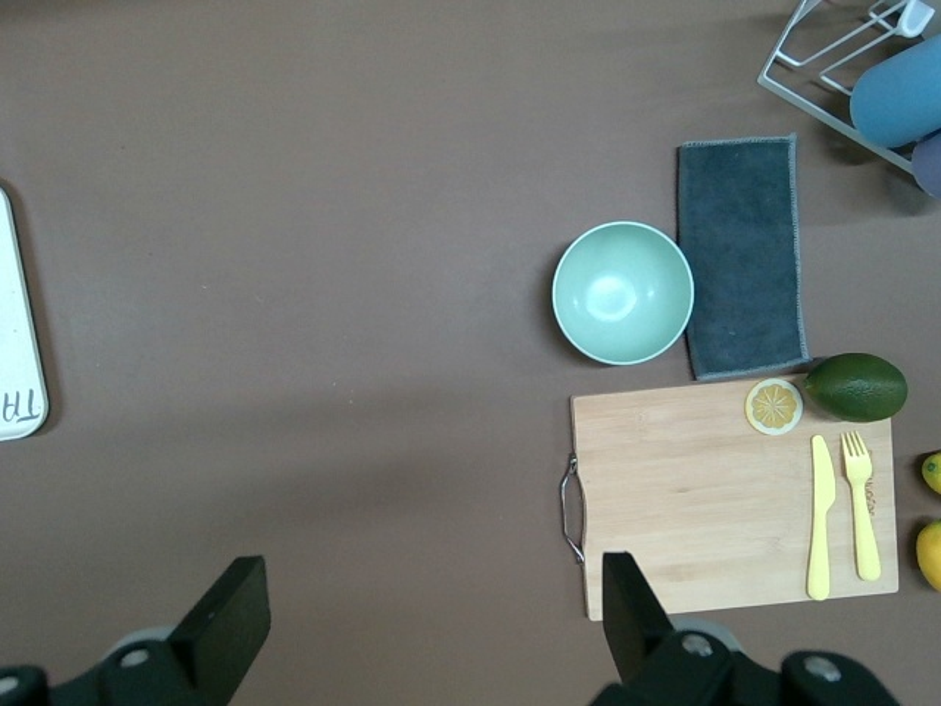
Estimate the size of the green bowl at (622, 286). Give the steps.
True size ≈ 13.4 cm
Edges: (623, 222), (623, 364)
Apparent size = 364 − 222 = 142 px
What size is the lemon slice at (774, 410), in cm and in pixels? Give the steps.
True size ≈ 5.7 cm
Edges: (774, 378), (774, 434)
Apparent size = 434 − 378 = 56 px
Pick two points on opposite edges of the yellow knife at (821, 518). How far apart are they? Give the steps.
True size ≈ 16.6 cm
Edges: (819, 599), (824, 440)
Apparent size = √((824 − 819)² + (599 − 440)²) = 159 px
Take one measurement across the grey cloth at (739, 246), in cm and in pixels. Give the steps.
True size ≈ 23.6 cm
Edges: (733, 140), (747, 372)
Apparent size = √((747 − 733)² + (372 − 140)²) = 232 px
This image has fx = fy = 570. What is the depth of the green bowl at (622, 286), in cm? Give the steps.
Distance from the camera = focal length × true size / apparent size = 570 × 13.4 / 142 = 53.8 cm
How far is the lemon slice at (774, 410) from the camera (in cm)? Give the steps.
Distance from the camera = focal length × true size / apparent size = 570 × 5.7 / 56 = 58.0 cm
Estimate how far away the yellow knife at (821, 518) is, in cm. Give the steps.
Distance from the camera = focal length × true size / apparent size = 570 × 16.6 / 159 = 59.5 cm
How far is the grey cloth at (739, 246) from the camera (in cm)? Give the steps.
Distance from the camera = focal length × true size / apparent size = 570 × 23.6 / 232 = 58.0 cm
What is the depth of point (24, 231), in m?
0.566
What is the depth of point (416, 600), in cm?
59.2
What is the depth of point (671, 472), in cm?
57.9
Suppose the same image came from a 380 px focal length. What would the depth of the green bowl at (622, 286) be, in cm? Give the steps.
Distance from the camera = focal length × true size / apparent size = 380 × 13.4 / 142 = 35.9 cm
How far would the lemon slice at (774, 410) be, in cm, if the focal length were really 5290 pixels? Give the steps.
Distance from the camera = focal length × true size / apparent size = 5290 × 5.7 / 56 = 538.4 cm
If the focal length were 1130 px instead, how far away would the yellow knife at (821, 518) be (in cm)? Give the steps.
Distance from the camera = focal length × true size / apparent size = 1130 × 16.6 / 159 = 118.0 cm
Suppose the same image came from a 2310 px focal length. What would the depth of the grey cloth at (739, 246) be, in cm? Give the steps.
Distance from the camera = focal length × true size / apparent size = 2310 × 23.6 / 232 = 235.0 cm
